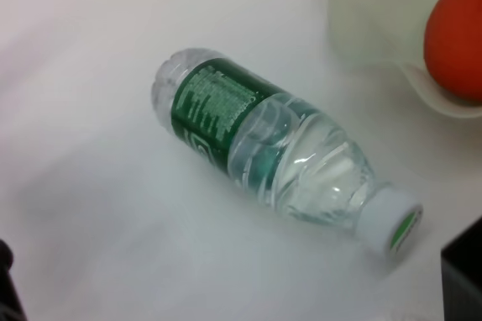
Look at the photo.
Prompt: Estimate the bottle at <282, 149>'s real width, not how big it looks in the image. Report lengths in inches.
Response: About 2.2 in.

